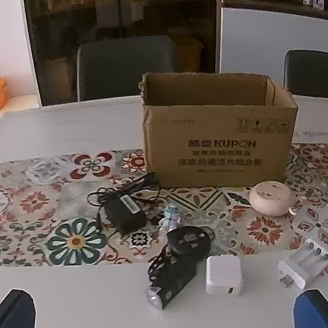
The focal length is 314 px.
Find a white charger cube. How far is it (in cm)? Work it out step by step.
Position in the image: (223, 275)
Endpoints: (224, 254), (224, 295)
Apparent size = 295 - 254 = 41 px
True size ≈ 4.9 cm
Distance = focal length × true size / apparent size = 314 × 4.9 / 41 = 37.5 cm
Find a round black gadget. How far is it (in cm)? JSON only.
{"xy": [190, 239], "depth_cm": 40.2}
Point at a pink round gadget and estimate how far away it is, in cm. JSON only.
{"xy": [269, 198], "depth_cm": 44.7}
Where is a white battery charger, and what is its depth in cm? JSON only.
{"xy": [306, 260], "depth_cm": 38.9}
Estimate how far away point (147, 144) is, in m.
0.463
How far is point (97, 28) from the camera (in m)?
1.254
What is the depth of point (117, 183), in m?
0.543
